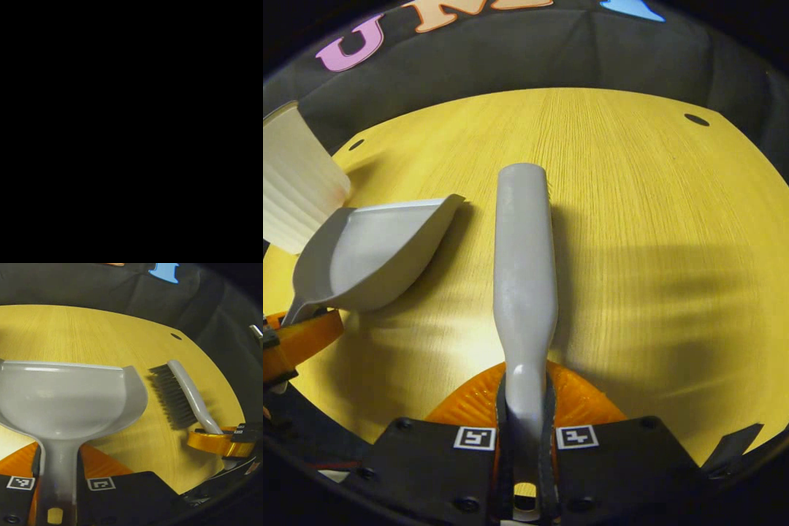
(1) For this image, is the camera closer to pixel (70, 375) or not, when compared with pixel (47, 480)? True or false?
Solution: false
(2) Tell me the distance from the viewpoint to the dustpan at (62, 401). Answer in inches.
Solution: 6.6 inches
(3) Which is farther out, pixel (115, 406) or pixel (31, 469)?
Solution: pixel (115, 406)
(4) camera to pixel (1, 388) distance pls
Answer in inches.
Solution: 5.4 inches
